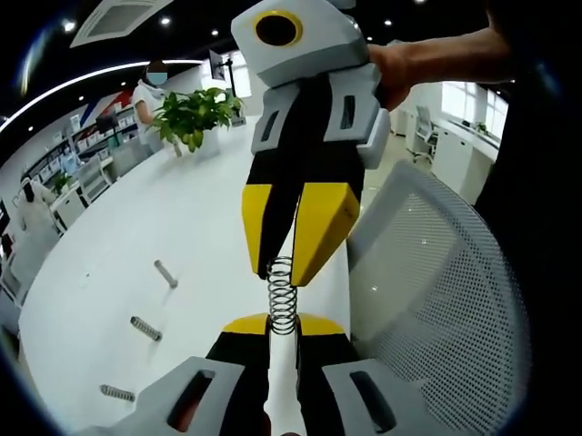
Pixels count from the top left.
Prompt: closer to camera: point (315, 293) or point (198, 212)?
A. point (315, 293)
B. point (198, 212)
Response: A

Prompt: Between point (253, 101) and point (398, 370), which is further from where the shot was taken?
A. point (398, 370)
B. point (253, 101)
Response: B

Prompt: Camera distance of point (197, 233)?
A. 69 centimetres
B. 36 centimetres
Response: B

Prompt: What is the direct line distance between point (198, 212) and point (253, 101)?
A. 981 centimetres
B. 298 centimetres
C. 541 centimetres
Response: C

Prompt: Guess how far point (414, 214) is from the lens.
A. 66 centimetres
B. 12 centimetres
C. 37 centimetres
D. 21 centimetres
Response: D

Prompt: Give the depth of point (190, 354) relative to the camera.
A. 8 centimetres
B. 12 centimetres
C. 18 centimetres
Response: C

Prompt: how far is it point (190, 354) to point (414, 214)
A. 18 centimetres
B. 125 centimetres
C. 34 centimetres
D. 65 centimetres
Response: C

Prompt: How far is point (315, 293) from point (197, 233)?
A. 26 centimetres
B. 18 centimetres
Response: A

